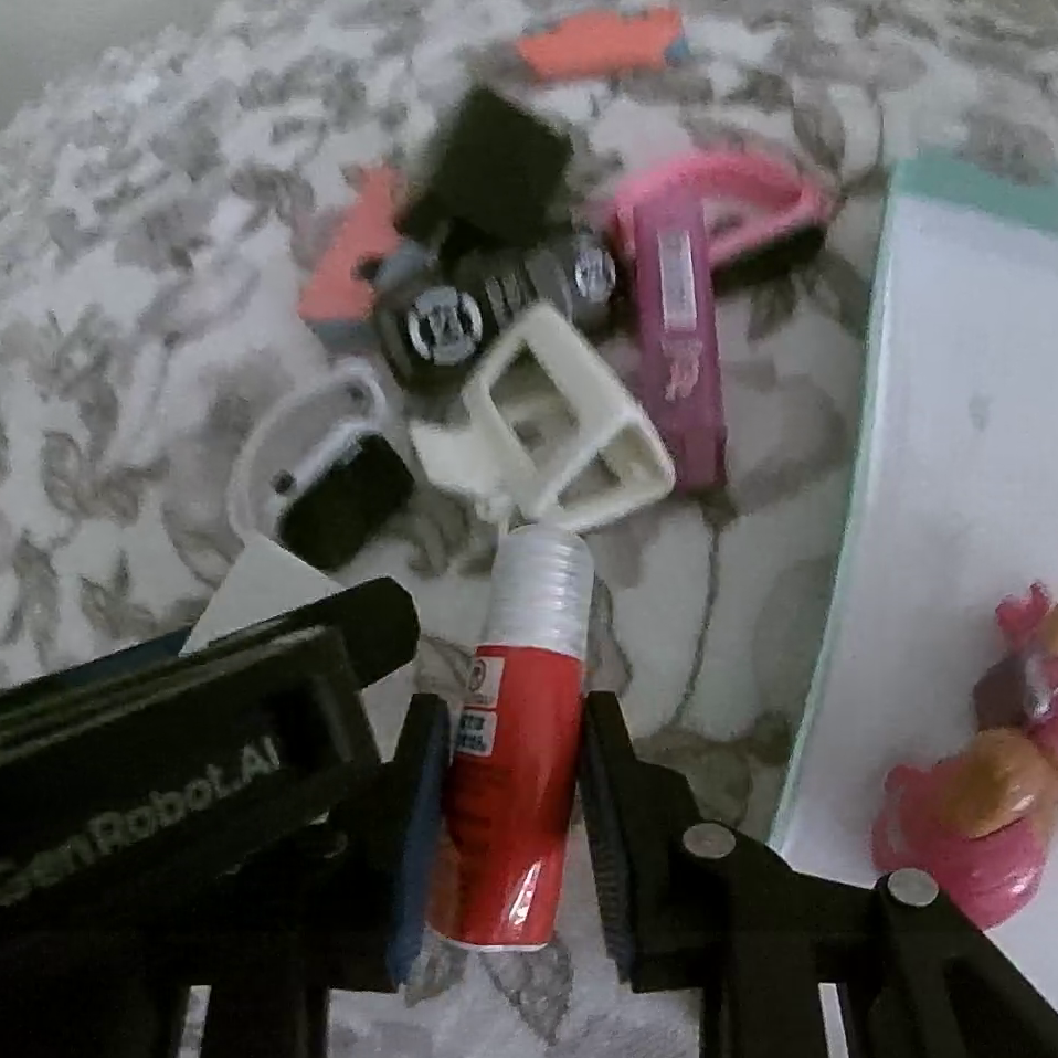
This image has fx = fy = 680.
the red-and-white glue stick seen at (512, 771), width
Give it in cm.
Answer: 2.0 cm
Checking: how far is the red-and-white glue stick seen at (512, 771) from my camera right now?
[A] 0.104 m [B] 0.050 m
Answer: [A]
